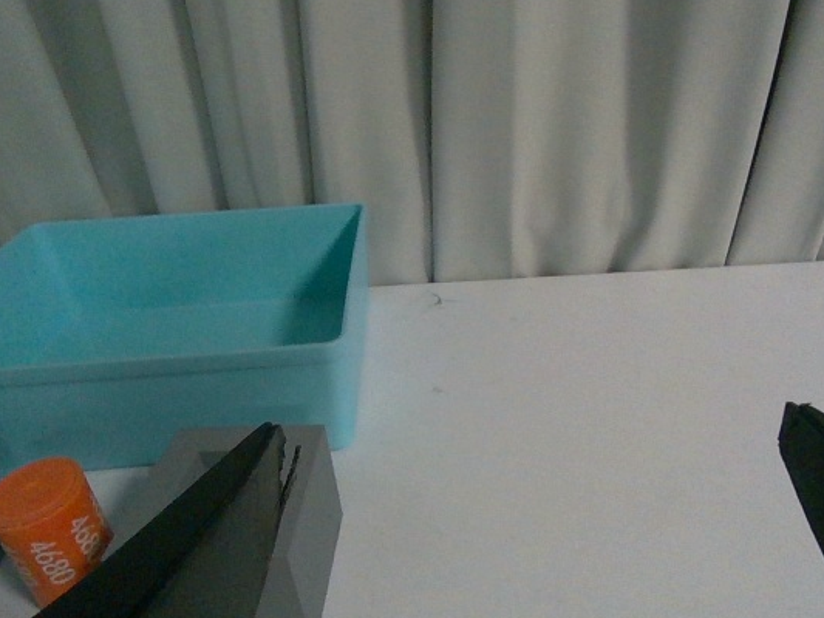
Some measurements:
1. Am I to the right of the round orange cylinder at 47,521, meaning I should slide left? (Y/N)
Y
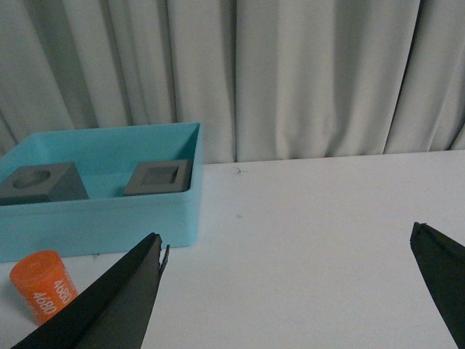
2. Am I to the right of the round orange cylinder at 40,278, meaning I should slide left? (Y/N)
Y
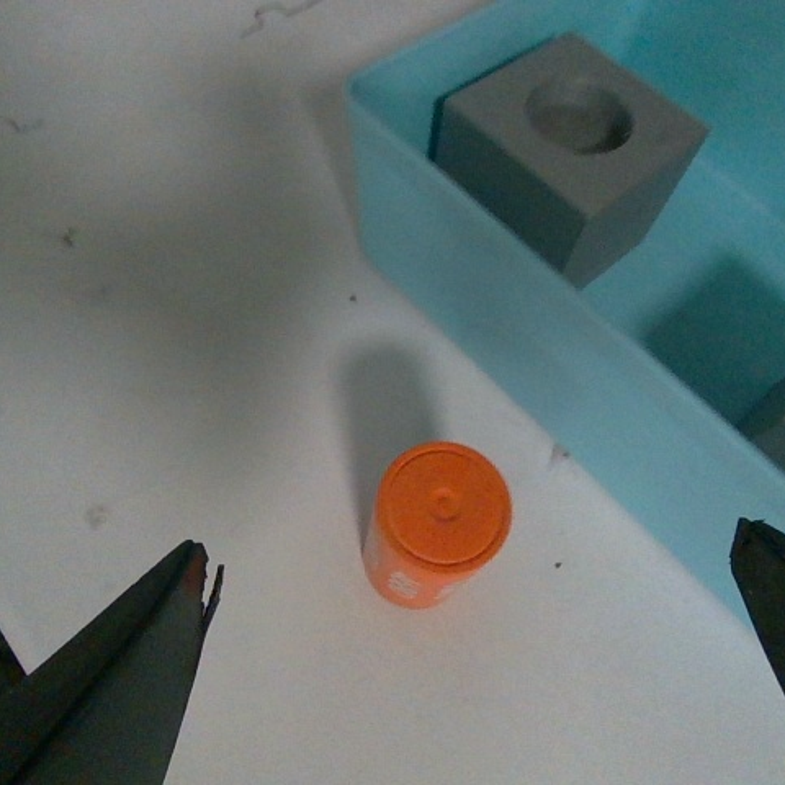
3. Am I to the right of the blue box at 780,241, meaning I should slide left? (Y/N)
N
